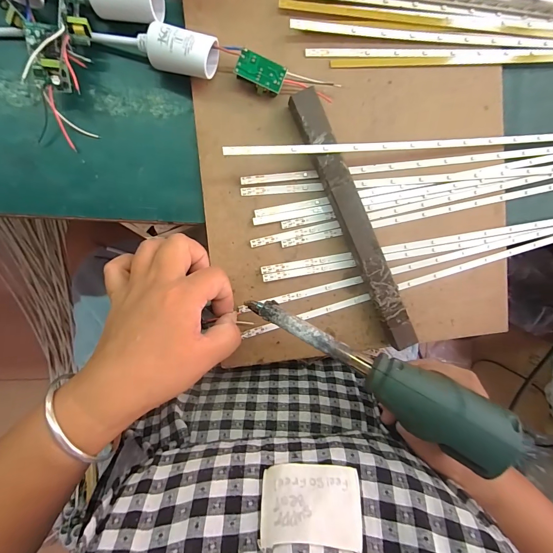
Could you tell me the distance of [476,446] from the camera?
0.590ft

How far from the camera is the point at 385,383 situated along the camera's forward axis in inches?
7.73

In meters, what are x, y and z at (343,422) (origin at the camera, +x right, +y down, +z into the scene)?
(0.057, 0.125, 0.272)

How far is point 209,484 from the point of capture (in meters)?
0.183

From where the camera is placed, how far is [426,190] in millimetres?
273

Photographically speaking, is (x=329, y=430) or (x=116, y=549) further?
(x=329, y=430)

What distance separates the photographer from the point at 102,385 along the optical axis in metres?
0.188

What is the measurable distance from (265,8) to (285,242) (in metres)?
0.179

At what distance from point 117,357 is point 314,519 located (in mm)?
144

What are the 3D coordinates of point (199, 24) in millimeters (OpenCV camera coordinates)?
(-57, -188, 237)

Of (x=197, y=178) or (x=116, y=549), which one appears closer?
(x=116, y=549)

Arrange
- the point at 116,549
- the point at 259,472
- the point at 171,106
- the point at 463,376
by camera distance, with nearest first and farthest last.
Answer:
1. the point at 116,549
2. the point at 259,472
3. the point at 463,376
4. the point at 171,106

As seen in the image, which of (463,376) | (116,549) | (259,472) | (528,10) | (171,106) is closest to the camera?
(116,549)

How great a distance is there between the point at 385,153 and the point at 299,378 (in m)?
0.215

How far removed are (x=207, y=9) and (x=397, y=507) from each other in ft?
1.176

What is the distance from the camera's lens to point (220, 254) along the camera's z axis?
0.255 metres

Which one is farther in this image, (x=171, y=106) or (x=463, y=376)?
(x=171, y=106)

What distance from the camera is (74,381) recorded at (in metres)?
0.197

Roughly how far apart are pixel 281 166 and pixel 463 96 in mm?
171

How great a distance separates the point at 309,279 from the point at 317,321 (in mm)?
37

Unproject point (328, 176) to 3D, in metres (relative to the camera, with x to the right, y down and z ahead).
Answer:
(0.040, -0.077, 0.244)

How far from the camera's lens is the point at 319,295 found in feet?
0.884

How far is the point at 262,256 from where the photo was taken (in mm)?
259
